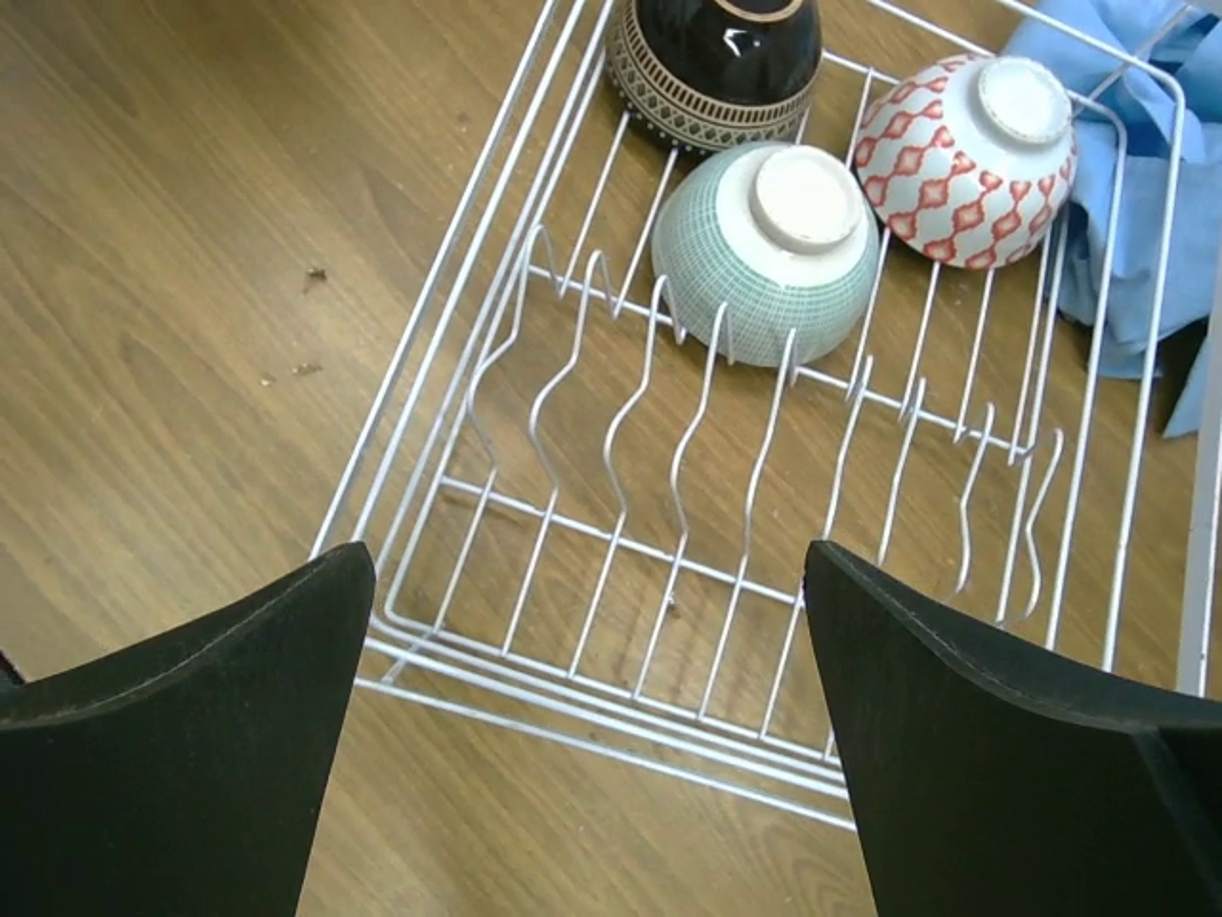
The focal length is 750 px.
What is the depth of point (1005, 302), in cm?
42.5
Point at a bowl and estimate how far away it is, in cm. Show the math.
Position in the image: (965, 153)
Endpoints: (854, 161), (1075, 161)
Apparent span = 1075 - 854 = 221 px
Real span ≈ 10.7 cm
Distance from the camera = focal length · real span / apparent span = 750 · 10.7 / 221 = 36.3 cm
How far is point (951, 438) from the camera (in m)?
0.399
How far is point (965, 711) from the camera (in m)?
0.080
